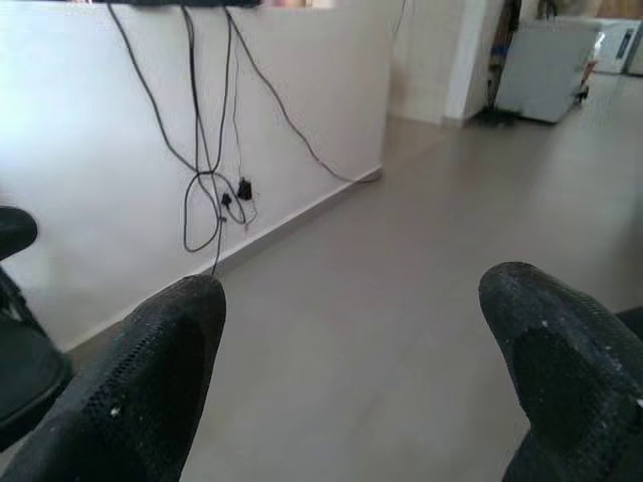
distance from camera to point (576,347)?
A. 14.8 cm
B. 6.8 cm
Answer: B
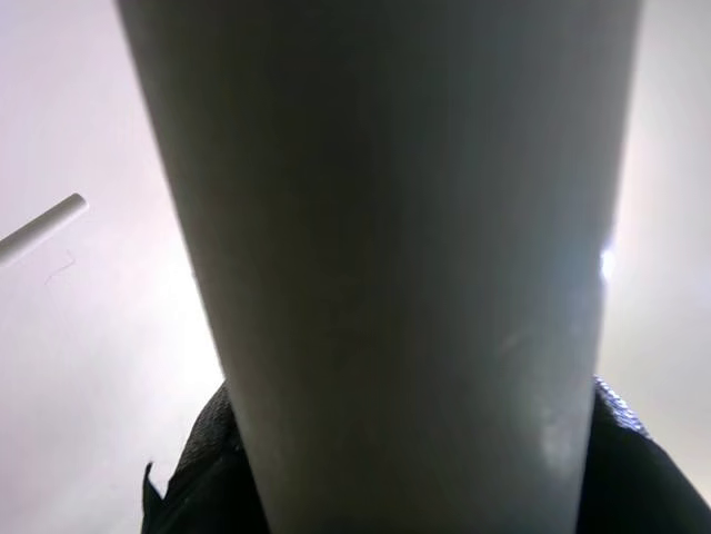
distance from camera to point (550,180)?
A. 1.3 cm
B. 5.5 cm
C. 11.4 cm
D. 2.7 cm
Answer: B
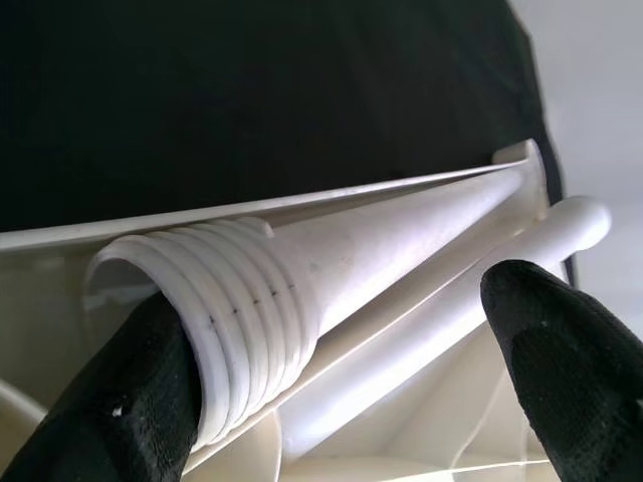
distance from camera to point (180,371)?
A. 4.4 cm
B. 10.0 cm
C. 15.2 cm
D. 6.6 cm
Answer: D
